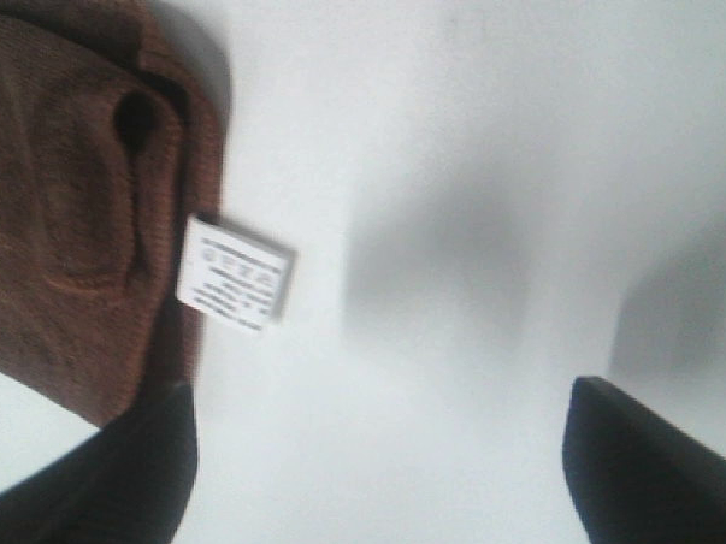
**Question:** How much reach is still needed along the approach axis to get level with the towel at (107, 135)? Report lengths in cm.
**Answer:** Approximately 6.4 cm.

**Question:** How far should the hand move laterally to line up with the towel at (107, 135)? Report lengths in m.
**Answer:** 0.070 m left.

